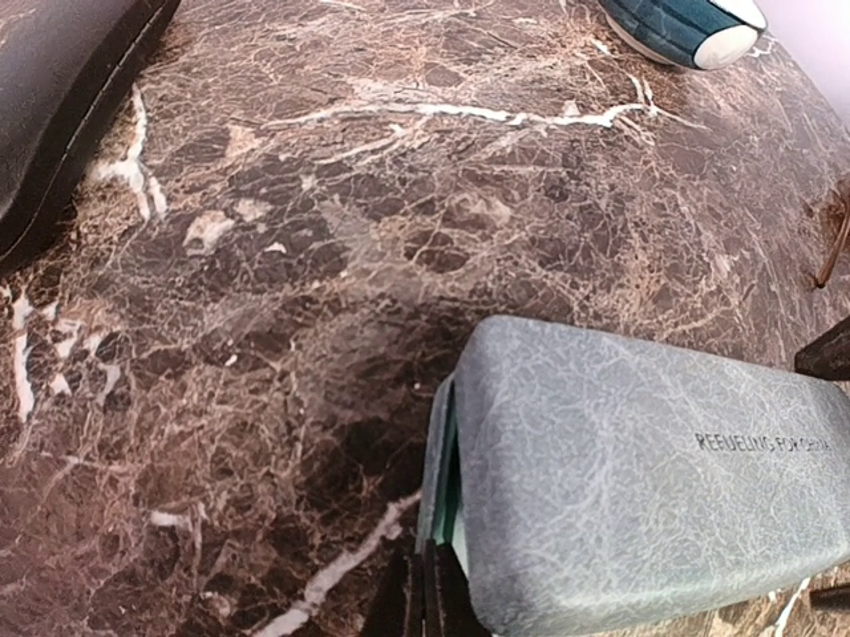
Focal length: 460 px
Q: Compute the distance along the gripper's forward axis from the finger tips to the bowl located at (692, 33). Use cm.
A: 15.3 cm
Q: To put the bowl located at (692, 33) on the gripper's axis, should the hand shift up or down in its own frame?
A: up
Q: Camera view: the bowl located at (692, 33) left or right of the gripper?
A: right
